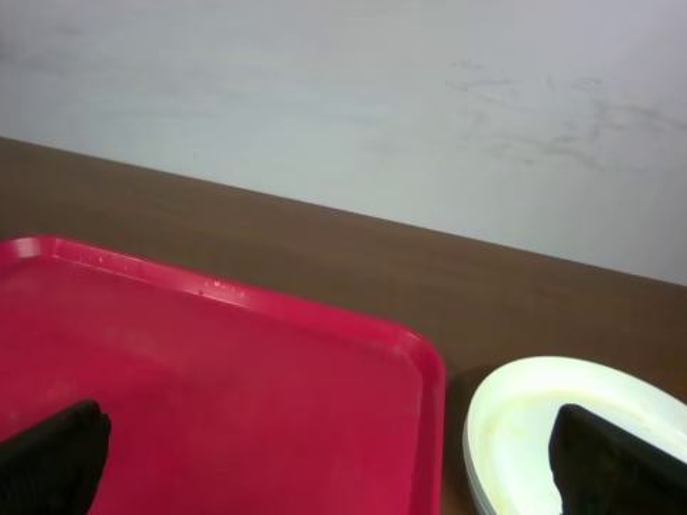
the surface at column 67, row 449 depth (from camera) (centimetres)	8.0
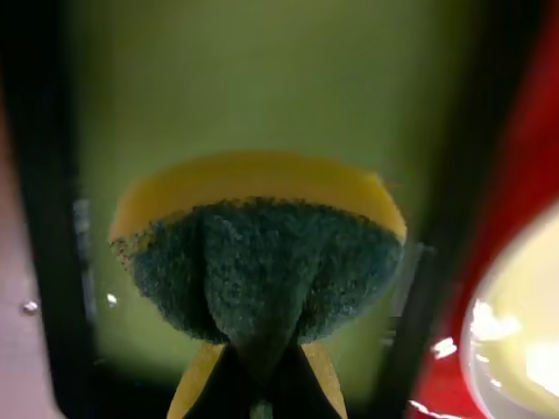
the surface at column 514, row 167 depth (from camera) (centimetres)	17.1
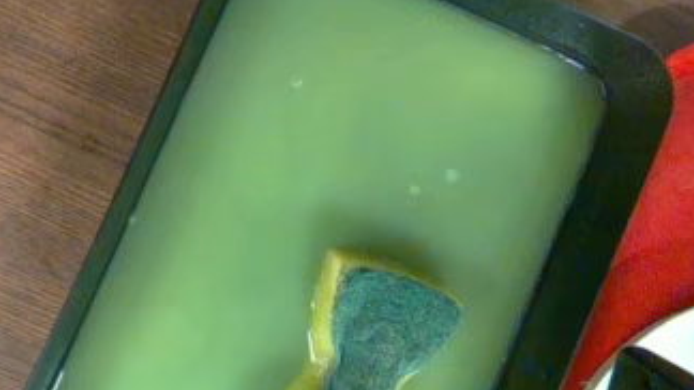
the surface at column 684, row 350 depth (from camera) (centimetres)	33.7
